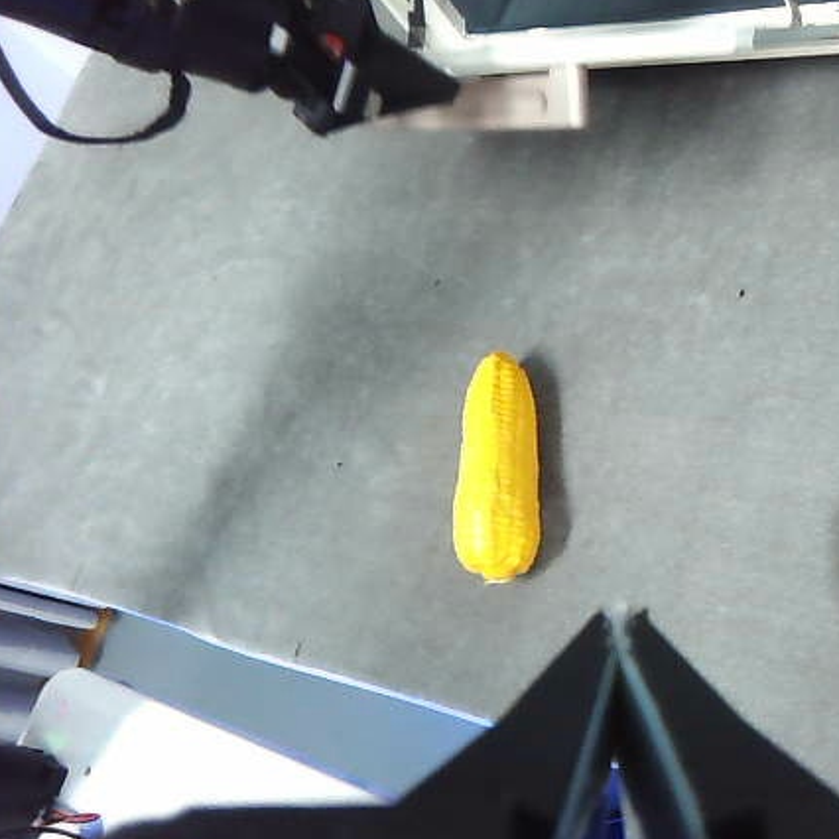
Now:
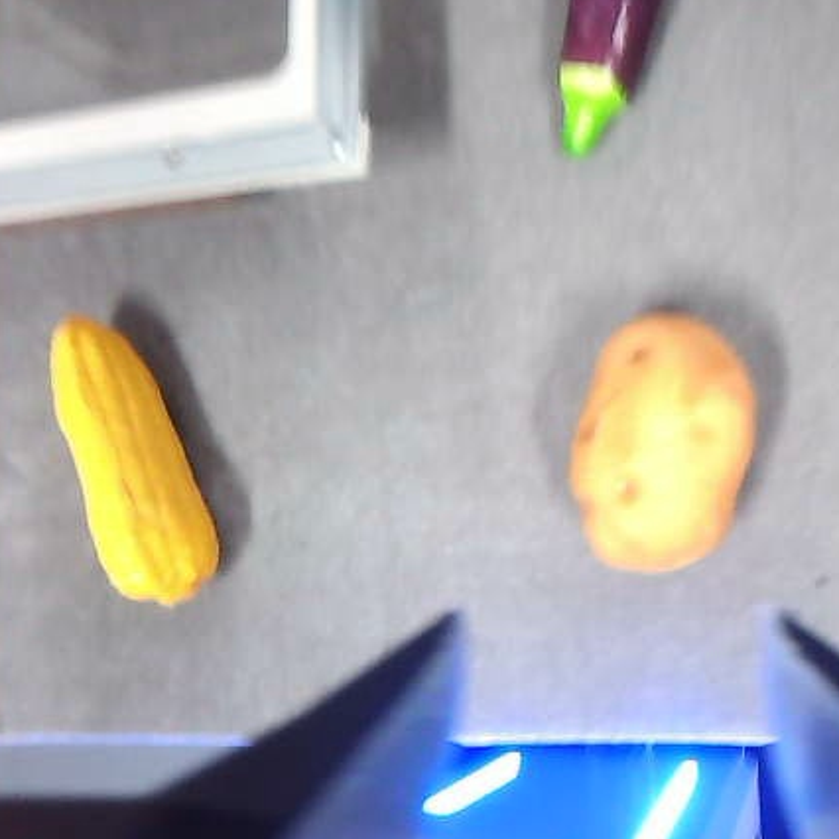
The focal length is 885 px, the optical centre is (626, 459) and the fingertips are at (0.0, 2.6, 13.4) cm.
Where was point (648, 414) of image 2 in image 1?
out of view
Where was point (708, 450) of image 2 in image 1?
out of view
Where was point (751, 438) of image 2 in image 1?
out of view
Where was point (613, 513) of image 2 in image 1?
out of view
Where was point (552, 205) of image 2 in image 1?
out of view
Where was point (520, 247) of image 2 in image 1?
out of view
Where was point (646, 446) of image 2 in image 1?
out of view
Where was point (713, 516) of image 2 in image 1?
out of view
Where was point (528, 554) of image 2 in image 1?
[794, 632]
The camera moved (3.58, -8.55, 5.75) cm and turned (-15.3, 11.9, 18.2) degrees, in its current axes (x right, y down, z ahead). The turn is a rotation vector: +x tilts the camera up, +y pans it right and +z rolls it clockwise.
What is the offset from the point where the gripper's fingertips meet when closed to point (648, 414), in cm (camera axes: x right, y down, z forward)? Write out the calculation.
Same point in image 1: out of view, so can't triangulate
Estimated depth: about 29.8 cm
Right of the camera = (x - centre x) * depth / focal length = (648 - 626) * 29.8 / 885 = 0.7 cm
Down from the camera = (y - centre y) * depth / focal length = (414 - 459) * 29.8 / 885 = -1.5 cm
From the fingertips = (right, down, depth) - fingertips = (0.7, -1.5, 29.8) - (0.0, 2.6, 13.4) = (0.7, -4.1, 16.4) cm
Between the fingers? no
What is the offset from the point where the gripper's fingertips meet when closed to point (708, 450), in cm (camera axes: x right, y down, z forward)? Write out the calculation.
Same point in image 1: out of view, so can't triangulate
Estimated depth: about 29.9 cm
Right of the camera = (x - centre x) * depth / focal length = (708 - 626) * 29.9 / 885 = 2.8 cm
Down from the camera = (y - centre y) * depth / focal length = (450 - 459) * 29.9 / 885 = -0.3 cm
From the fingertips = (right, down, depth) - fingertips = (2.8, -0.3, 29.9) - (0.0, 2.6, 13.4) = (2.8, -2.9, 16.5) cm
Between the fingers? no
